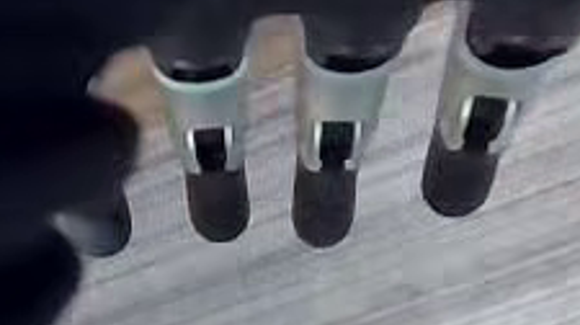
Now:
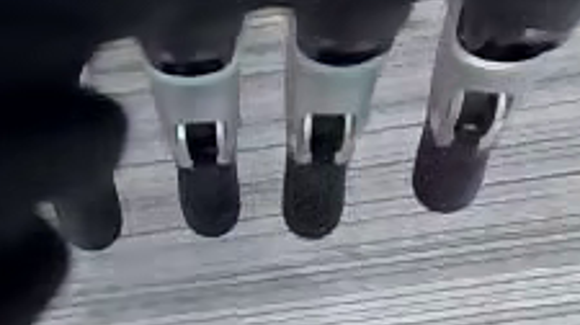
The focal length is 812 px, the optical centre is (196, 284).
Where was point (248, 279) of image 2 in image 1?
out of view
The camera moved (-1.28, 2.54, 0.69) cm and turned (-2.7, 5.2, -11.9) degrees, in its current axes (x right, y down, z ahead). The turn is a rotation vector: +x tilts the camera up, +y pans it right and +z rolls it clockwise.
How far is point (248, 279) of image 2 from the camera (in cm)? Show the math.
Match in image 1: out of view, so can't triangulate
Estimated depth ≈ 58.8 cm
